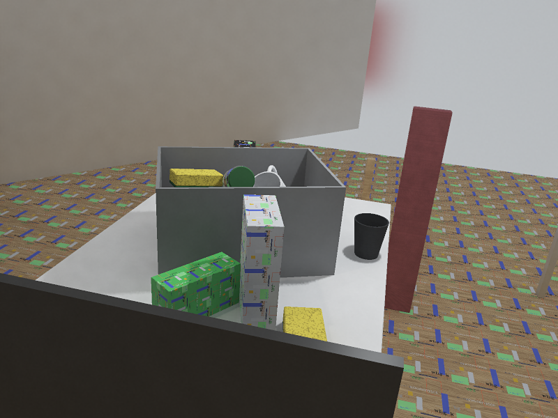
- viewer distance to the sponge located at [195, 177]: 1.111 metres
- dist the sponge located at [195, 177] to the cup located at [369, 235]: 0.438 metres
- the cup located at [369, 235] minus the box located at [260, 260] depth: 0.331 metres
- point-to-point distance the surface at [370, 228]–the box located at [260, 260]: 0.412 metres
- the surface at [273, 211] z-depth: 0.880 metres
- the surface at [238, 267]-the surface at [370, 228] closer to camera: the surface at [238, 267]
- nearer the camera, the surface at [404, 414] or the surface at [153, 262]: the surface at [153, 262]
